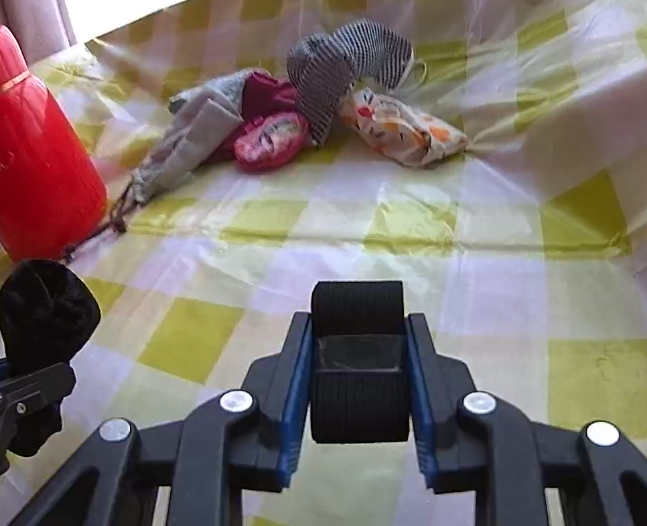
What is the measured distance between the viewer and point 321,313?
11.9 centimetres

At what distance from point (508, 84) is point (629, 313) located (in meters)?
0.223

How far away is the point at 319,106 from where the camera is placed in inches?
14.35

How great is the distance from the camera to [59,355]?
0.170 metres

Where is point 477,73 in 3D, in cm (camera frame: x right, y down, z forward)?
(14.6, -17.9, 34.2)

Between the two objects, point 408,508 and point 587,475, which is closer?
point 587,475

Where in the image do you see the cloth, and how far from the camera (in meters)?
(43, 315), 0.162 meters

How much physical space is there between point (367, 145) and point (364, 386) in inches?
11.52

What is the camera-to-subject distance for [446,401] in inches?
3.15

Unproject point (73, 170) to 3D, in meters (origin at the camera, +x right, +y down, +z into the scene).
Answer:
(-0.246, -0.081, 0.340)

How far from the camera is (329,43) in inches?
13.07

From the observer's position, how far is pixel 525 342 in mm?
183

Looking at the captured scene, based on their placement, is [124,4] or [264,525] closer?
[264,525]

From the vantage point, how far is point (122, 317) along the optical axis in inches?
10.47

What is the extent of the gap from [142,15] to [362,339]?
64.0cm

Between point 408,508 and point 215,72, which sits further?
point 215,72

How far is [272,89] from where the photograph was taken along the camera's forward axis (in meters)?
0.403

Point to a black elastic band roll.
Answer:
(360, 356)

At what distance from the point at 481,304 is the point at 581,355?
0.061 metres
